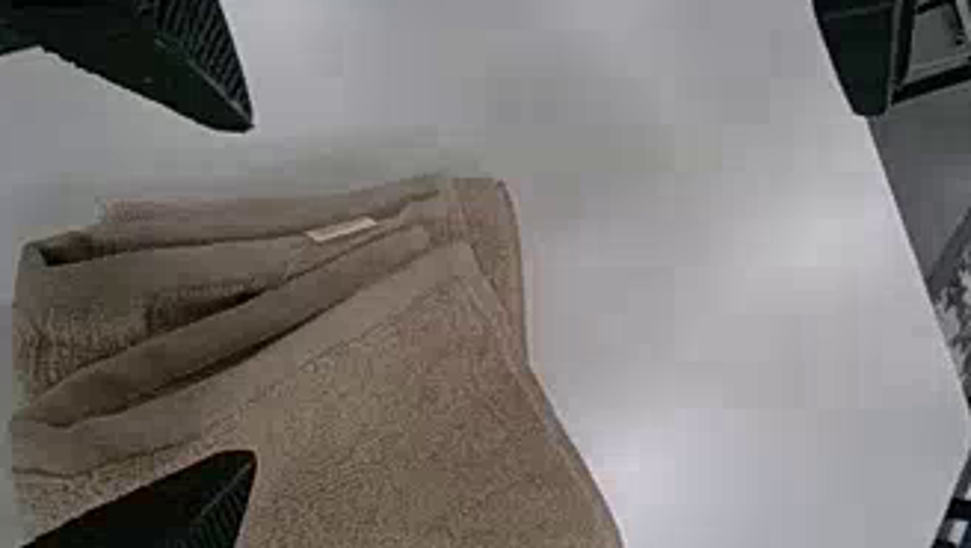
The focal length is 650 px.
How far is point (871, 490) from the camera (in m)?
0.519
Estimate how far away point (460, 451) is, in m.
0.272
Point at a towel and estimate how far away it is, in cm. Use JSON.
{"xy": [389, 425], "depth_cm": 25.8}
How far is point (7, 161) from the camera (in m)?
0.207
